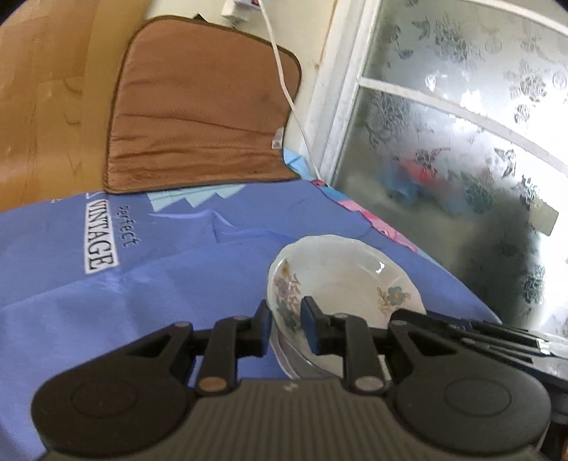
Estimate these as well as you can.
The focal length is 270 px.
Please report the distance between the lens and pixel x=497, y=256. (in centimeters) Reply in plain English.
It's about 38.4 centimetres away.
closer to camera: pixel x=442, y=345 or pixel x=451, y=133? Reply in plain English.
Pixel x=442, y=345 is nearer.
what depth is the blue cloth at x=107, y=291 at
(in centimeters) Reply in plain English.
17.5 centimetres from the camera.
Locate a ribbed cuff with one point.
I don't see the ribbed cuff anywhere in the frame.
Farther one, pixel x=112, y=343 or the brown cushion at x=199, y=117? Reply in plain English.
The brown cushion at x=199, y=117 is further.
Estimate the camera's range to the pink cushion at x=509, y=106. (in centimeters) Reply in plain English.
I can't answer that: there isn't a pink cushion in the photo.
